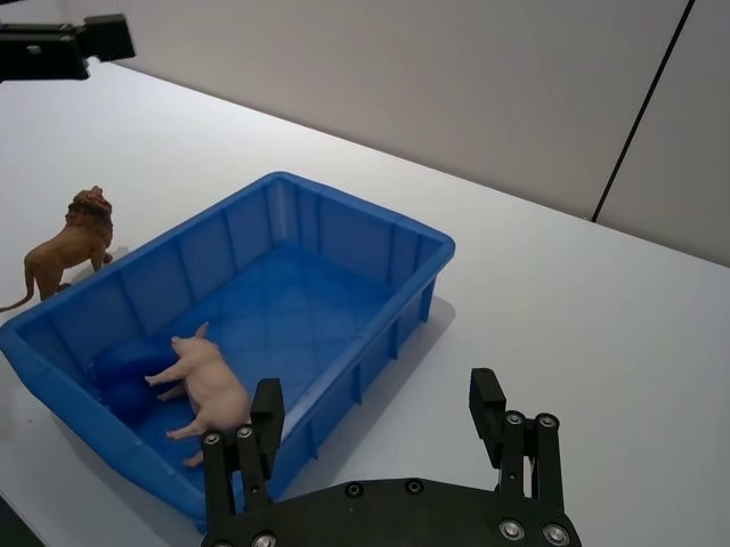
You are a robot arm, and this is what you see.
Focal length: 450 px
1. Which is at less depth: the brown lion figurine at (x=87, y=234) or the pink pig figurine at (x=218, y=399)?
The pink pig figurine.
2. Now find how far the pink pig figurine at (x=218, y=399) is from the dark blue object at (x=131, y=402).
57 millimeters.
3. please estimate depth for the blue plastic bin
386 millimeters.
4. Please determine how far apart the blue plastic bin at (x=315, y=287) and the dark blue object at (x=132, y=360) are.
155 millimeters.
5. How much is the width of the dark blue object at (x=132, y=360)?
26 millimeters.
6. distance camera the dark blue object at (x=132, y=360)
277 millimeters.
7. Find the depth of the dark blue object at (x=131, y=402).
273 millimeters.
